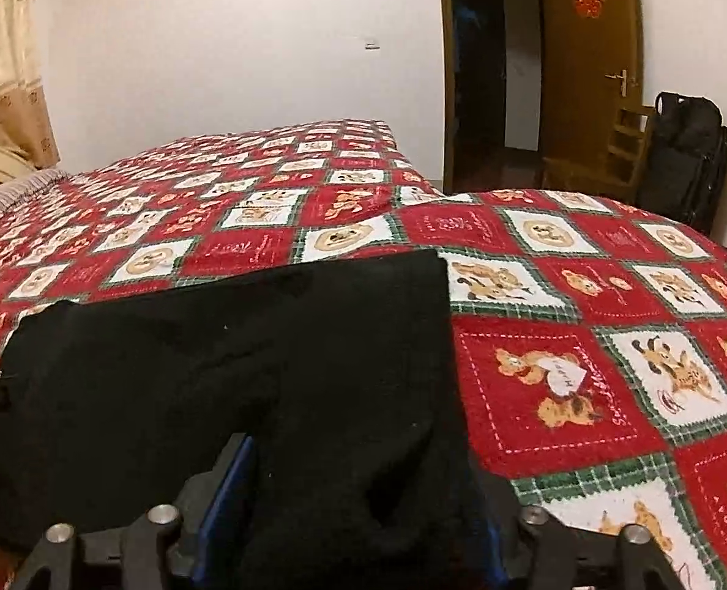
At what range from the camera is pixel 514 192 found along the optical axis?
40.1cm

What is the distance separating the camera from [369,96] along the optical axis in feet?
6.944

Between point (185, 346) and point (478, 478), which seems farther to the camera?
point (185, 346)

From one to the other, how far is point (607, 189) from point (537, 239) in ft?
5.208

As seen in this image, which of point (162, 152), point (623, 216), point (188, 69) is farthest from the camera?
point (188, 69)

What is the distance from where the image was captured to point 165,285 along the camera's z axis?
0.279 m

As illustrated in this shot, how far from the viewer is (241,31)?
178.9cm

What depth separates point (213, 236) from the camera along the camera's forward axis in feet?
1.186

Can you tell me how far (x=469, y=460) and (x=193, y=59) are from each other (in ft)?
8.304

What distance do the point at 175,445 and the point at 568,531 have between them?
13.0cm

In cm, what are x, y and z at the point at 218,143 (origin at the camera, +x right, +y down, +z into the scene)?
(-47.6, -52.4, 113.7)

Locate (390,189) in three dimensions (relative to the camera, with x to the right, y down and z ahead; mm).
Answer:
(35, -136, 469)

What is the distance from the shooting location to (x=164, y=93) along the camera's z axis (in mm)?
1880

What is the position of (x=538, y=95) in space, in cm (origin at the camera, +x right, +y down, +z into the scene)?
(194.5, -228.3, 344.9)

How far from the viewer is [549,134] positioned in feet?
7.383

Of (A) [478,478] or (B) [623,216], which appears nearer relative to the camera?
(A) [478,478]

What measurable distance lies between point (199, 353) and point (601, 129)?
7.386 ft

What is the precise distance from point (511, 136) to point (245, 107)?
2932mm

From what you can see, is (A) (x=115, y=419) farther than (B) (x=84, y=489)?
Yes

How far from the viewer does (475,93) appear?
337.0 cm

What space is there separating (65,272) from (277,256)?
28.7 centimetres

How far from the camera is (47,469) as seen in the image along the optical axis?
107mm

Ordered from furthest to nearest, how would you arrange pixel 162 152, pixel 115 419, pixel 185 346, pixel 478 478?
pixel 162 152
pixel 185 346
pixel 115 419
pixel 478 478
